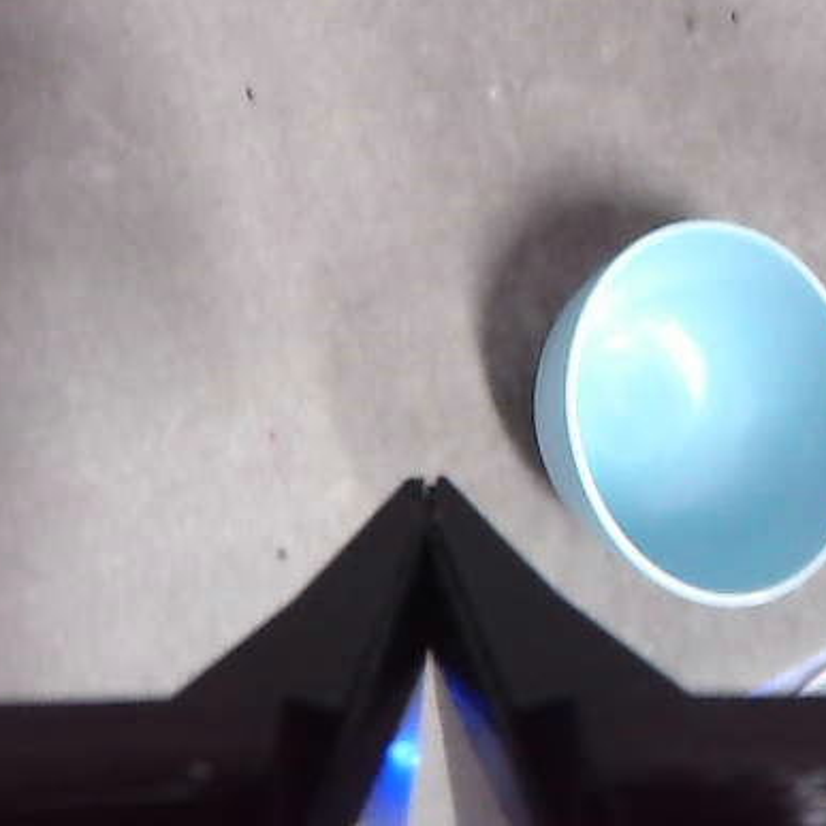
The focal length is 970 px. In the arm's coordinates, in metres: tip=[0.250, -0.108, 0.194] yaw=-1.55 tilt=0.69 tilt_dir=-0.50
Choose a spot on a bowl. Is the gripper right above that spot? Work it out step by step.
Bowl: pixel (701, 408)
Spot straight below the gripper: (194, 546)
Offset right in the picture ≈ 0.190 m
Offset up in the picture ≈ 0.050 m
Picture right, in the arm's axes = (cos(yaw), sin(yaw)) = (cos(-1.55), sin(-1.55)) = (0.021, -1.000)
Picture up, in the arm's axes = (-sin(yaw), cos(yaw)) = (1.000, 0.021)
Move = offset right × picture right + offset up × picture up = 0.190 × (0.021, -1.000) + 0.050 × (1.000, 0.021) = (0.054, -0.189) m
Goal = tip + move = (0.250, -0.108) + (0.054, -0.189) = (0.304, -0.297) m
Length of the move = √(0.054² + (-0.189)²) = 0.197 m
Lined up (within 0.02 m)? 0.197 ≥ 0.02, so no
